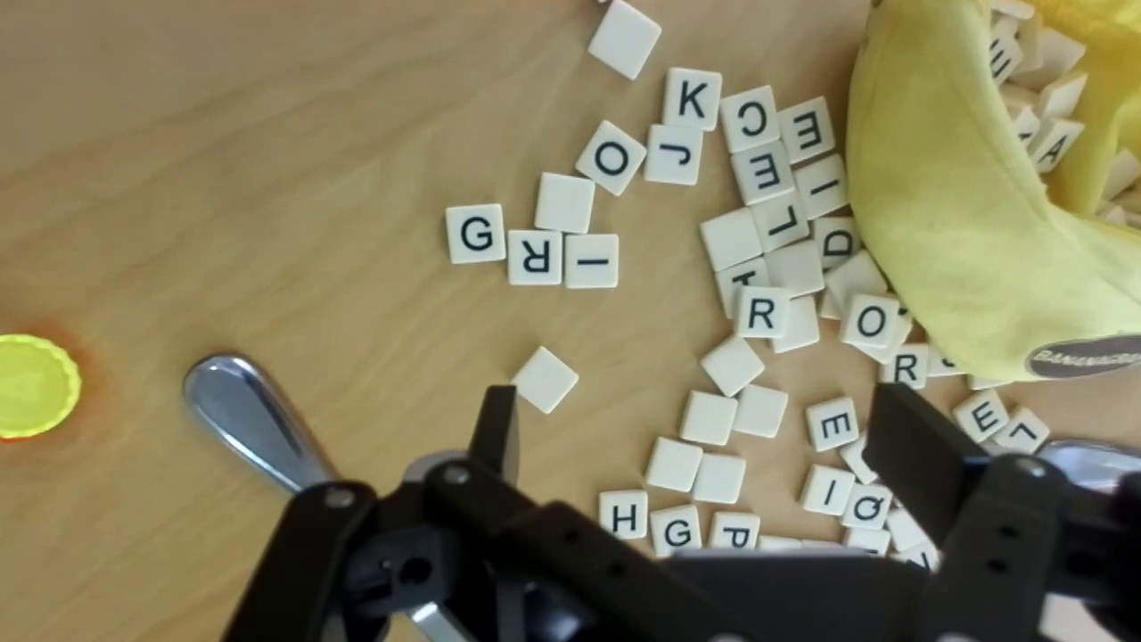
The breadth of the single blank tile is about 2.0 centimeters.
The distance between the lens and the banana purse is 21.2 centimeters.
